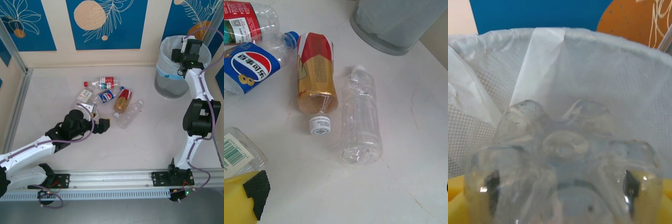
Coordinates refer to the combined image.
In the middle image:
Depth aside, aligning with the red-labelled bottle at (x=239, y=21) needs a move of 19.6 cm to the left and 7.6 cm up.
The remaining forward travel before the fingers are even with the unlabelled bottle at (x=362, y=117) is 18.3 cm.
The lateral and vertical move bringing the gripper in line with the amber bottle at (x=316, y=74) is 6.1 cm to the left and 0.2 cm up.
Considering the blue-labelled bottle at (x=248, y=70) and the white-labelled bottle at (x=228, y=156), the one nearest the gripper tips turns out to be the white-labelled bottle.
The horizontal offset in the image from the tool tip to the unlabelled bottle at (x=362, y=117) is 1.0 cm to the right.
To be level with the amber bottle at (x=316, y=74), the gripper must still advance 20.6 cm.
